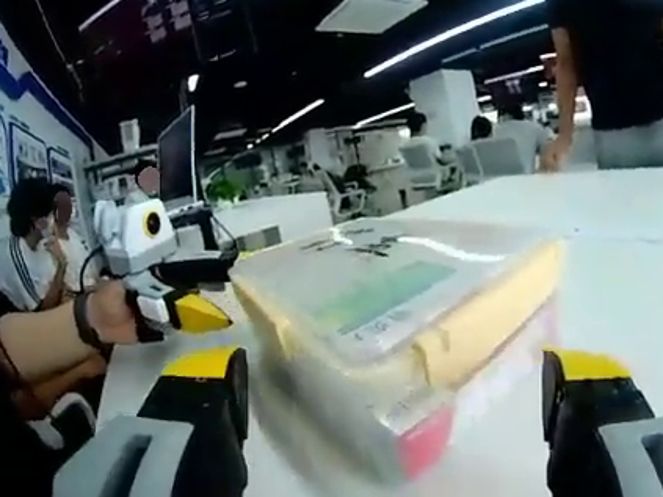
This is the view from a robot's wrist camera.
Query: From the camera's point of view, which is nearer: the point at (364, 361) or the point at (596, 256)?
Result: the point at (364, 361)
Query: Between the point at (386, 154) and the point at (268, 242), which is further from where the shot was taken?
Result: the point at (386, 154)
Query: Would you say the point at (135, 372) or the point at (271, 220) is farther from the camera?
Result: the point at (271, 220)
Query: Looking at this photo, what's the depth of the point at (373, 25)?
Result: approx. 3.14 m
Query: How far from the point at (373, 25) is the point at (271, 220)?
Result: approx. 2.67 m
